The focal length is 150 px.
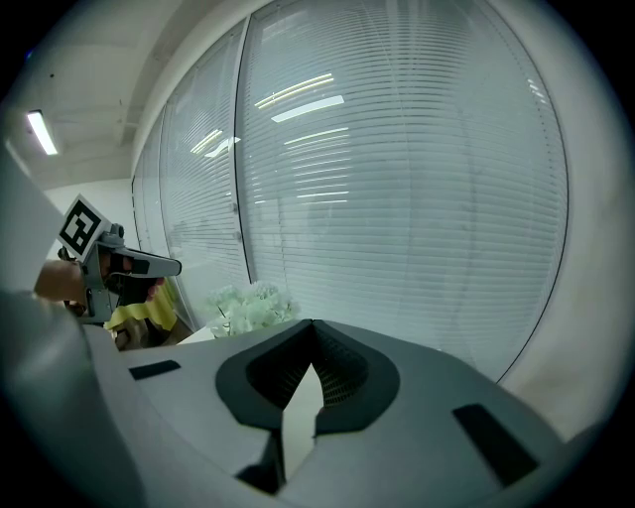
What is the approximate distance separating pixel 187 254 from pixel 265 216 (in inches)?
30.89

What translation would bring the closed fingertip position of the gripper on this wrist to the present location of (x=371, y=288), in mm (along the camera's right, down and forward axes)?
(162, 54, 288)

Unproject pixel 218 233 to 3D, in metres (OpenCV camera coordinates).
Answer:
(-0.439, -0.073, 0.609)

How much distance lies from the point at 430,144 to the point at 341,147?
0.216 metres

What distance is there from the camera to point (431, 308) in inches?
13.20

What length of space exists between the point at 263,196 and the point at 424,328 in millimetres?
652

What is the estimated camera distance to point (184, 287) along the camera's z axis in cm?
102.9

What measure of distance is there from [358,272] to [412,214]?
20.1 centimetres

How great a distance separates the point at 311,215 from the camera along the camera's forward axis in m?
0.421

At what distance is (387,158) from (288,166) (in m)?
0.276

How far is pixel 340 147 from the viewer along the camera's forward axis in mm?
341

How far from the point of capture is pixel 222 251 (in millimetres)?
627

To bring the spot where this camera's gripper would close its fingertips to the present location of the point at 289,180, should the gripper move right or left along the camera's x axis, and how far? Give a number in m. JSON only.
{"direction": "left", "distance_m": 0.072}

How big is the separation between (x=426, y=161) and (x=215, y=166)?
74.6 centimetres

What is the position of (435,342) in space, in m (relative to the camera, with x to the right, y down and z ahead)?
(0.365, 0.285, 0.343)

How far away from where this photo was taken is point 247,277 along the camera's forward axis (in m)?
0.568

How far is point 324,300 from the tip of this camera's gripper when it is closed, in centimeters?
38.0

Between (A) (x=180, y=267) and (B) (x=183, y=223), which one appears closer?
(A) (x=180, y=267)

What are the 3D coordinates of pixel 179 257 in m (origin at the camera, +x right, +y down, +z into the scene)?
(-1.046, 0.059, 0.915)

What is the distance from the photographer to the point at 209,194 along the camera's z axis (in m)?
0.581

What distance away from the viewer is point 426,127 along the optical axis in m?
0.245

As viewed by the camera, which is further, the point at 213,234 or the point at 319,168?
the point at 213,234

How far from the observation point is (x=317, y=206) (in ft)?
1.339

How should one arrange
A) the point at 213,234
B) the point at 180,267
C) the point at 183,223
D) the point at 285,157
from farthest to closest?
1. the point at 183,223
2. the point at 213,234
3. the point at 285,157
4. the point at 180,267

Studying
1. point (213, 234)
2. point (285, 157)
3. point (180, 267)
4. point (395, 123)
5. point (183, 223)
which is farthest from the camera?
point (183, 223)

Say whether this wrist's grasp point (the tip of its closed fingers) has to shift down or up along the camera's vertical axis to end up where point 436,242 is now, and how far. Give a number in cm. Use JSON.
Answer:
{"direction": "up", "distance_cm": 7.0}
